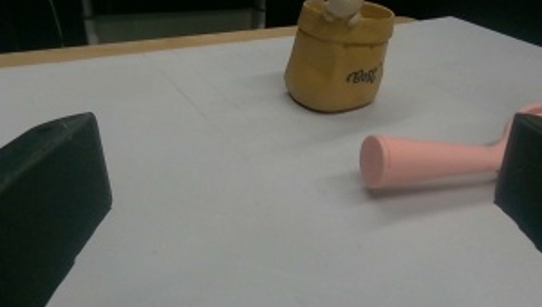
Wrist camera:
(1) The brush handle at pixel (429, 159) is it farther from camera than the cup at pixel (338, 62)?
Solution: no
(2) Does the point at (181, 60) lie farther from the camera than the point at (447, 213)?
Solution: yes
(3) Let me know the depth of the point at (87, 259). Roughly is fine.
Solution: 18 centimeters
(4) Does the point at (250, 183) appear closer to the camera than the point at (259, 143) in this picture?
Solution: yes
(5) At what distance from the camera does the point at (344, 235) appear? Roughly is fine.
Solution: 20 centimeters
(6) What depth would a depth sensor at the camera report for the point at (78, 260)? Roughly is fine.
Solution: 18 centimeters
